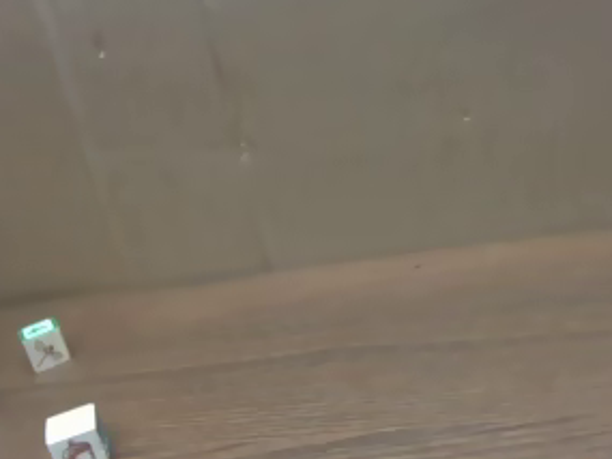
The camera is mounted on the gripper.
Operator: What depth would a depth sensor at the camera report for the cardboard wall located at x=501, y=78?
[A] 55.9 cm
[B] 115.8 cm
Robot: A
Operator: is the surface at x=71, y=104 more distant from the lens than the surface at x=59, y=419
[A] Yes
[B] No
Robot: A
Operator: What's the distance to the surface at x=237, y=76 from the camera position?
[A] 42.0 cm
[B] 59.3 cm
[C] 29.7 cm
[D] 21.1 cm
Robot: B
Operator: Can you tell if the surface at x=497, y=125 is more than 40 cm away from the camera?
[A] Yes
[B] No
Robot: A
